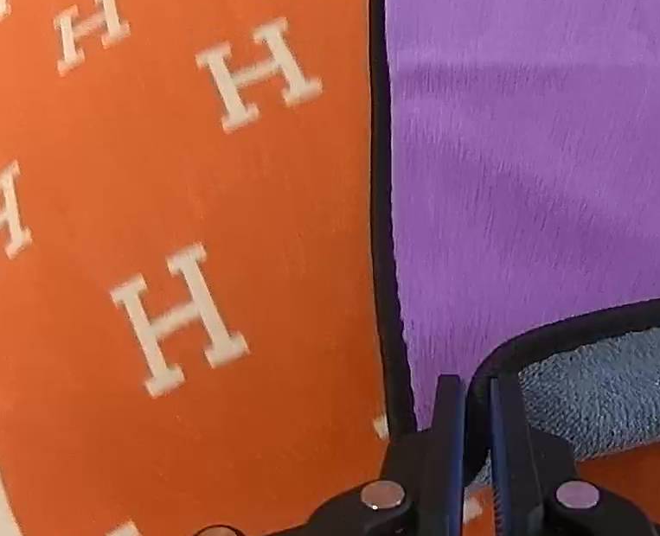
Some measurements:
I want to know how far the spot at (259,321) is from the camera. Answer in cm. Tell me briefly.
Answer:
Roughly 19.5 cm from the viewpoint.
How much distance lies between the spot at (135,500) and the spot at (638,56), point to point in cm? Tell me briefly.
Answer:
approx 28.2 cm
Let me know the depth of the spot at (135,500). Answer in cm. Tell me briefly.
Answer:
About 18.5 cm.
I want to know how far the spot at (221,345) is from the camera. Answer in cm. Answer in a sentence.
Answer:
That's 19.5 cm.
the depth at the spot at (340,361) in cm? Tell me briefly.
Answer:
Looks like 18.6 cm.
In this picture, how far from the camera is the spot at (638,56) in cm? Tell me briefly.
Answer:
Looks like 19.3 cm.
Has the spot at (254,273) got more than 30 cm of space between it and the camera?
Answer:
no
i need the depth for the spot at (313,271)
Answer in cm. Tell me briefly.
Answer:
Close to 19.6 cm.
